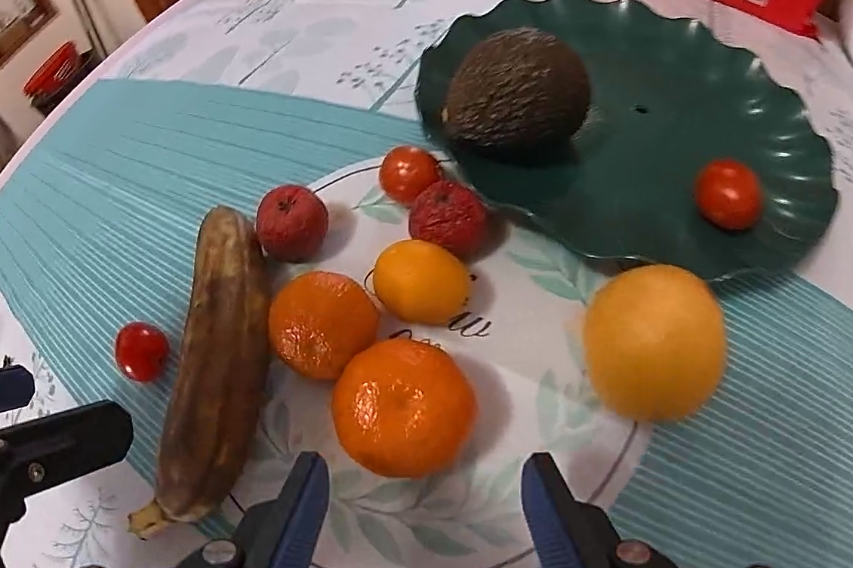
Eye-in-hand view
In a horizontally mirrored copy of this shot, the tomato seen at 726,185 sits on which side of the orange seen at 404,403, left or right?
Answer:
left
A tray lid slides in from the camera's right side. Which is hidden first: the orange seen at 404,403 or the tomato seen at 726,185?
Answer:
the tomato
